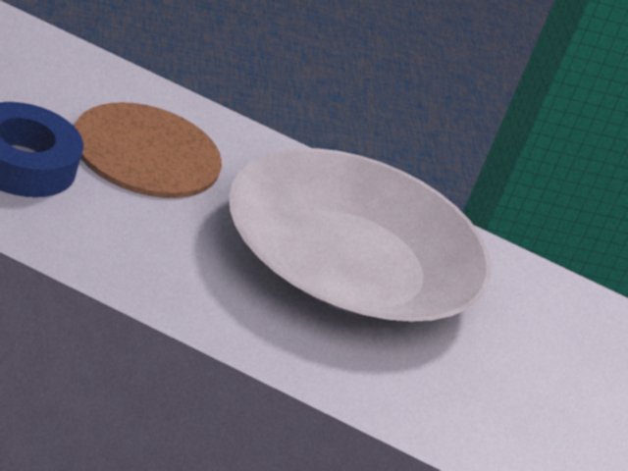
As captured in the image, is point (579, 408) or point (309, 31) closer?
point (579, 408)

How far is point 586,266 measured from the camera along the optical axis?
94.73 inches

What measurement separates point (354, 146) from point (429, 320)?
2211mm

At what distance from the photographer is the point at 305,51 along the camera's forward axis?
3.415 m

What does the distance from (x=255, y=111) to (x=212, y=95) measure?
0.268 ft

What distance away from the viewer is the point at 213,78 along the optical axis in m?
3.234

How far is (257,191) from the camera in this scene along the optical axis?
39.79 inches

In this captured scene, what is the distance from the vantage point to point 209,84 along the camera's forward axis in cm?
321.0

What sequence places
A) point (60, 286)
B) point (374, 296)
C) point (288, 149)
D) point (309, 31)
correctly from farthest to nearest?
point (309, 31) > point (288, 149) > point (374, 296) > point (60, 286)

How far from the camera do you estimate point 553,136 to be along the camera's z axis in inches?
89.64

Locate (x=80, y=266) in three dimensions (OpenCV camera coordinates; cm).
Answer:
(-12.2, 1.6, 93.5)

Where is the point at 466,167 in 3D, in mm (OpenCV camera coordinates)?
(277, -124, 3252)

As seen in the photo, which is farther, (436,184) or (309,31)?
(309,31)

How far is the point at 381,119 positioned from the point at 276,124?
22.9 cm

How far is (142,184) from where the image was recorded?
100.4 centimetres

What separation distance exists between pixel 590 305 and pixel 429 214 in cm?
10.9

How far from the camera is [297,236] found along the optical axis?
1.009m
